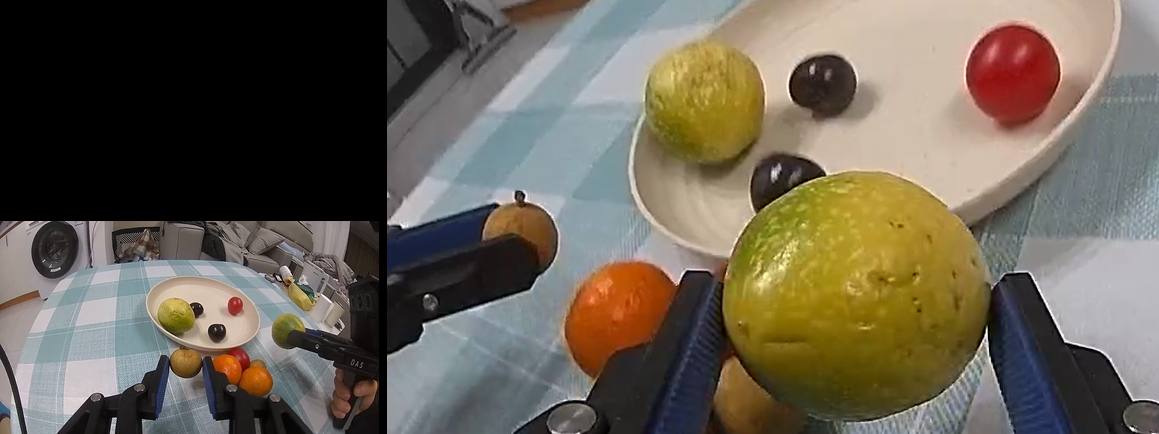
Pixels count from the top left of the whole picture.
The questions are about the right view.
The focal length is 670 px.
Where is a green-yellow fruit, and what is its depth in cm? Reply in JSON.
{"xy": [856, 296], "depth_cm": 10.3}
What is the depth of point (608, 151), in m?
0.327
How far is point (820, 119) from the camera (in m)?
0.269
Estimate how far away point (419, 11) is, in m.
2.075
